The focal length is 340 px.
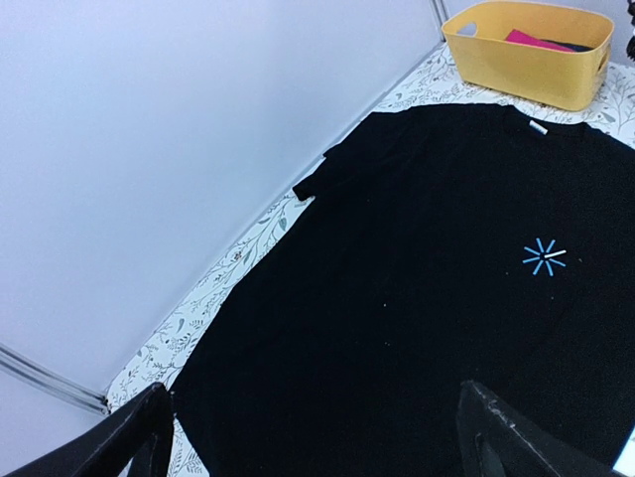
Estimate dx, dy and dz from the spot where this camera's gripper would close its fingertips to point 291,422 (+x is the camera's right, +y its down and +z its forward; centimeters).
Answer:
(-2.7, 15.9, 24.4)

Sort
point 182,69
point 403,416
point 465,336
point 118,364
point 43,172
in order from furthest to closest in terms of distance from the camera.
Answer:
1. point 118,364
2. point 182,69
3. point 43,172
4. point 465,336
5. point 403,416

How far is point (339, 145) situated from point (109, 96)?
0.405 meters

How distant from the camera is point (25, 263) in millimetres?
374

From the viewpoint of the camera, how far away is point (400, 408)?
0.300m

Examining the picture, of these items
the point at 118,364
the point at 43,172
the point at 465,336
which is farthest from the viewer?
the point at 118,364

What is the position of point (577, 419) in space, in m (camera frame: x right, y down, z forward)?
(0.238, 0.168, 0.210)

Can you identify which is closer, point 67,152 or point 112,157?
point 67,152

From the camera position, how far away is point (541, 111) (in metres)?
0.451

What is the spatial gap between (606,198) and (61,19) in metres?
0.745

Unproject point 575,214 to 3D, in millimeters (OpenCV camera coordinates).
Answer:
(318, -24, 327)

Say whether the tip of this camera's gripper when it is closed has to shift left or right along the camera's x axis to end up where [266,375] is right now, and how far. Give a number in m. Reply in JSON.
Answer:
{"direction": "left", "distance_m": 0.060}

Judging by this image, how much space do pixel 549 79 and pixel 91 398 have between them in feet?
3.175

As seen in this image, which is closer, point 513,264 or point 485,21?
point 513,264

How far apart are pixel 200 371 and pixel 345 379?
0.217 metres

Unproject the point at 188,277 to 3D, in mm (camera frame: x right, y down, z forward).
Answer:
(-222, 76, 562)

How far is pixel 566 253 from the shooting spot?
0.309 m

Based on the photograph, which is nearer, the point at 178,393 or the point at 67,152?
the point at 67,152

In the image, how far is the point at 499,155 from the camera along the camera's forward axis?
1.423 feet

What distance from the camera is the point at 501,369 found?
27.7 centimetres

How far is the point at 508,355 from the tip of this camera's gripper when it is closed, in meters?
0.276

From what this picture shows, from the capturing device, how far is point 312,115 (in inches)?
23.93

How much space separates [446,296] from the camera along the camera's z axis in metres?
0.353

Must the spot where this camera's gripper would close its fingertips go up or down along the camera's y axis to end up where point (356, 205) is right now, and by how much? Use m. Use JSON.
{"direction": "up", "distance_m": 0.095}

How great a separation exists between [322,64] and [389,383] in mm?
542

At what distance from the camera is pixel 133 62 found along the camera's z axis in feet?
1.275

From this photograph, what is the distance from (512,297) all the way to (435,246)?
4.58 inches
